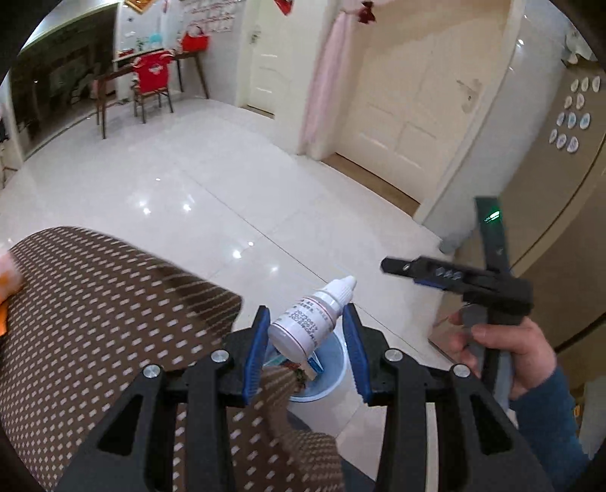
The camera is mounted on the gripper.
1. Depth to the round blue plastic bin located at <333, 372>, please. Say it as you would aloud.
Sixty-three centimetres
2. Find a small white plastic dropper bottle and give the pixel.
<308, 328>
